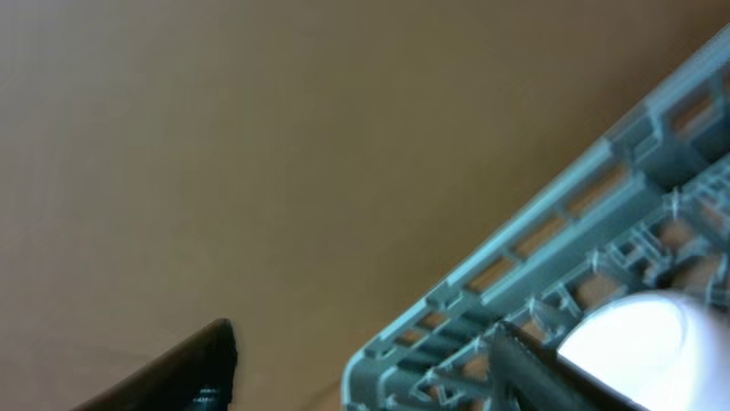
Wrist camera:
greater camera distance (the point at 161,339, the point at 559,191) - The point at 161,339.
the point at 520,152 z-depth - 0.33m.
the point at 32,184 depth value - 0.30m.
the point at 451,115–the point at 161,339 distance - 0.42m.
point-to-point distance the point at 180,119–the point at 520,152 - 0.28m.
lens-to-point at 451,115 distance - 0.30m.
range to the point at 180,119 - 0.28m.
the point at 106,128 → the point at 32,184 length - 0.09m.
